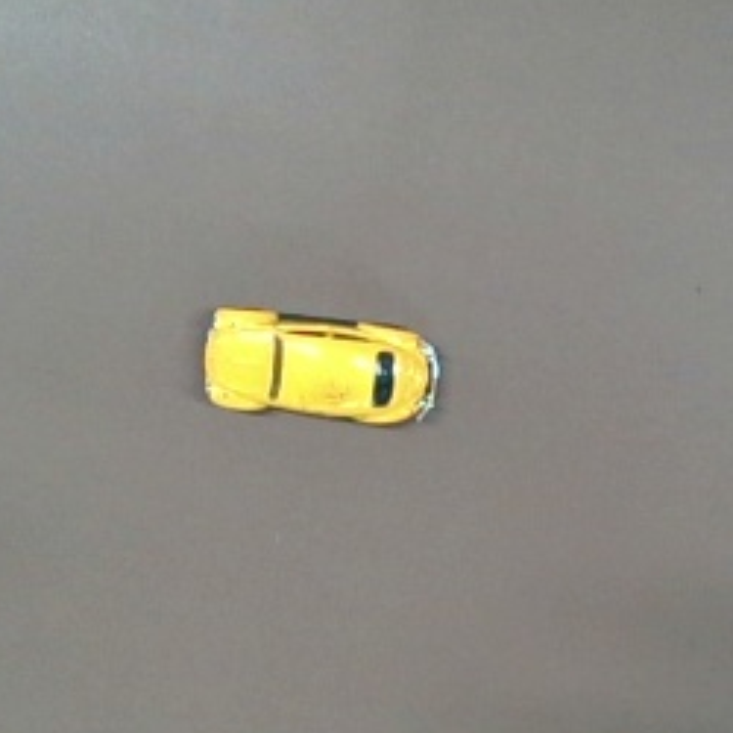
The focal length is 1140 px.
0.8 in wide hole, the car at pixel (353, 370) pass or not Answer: no
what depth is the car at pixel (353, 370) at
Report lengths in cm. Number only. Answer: 51.6
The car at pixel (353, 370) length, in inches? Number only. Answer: 4.3
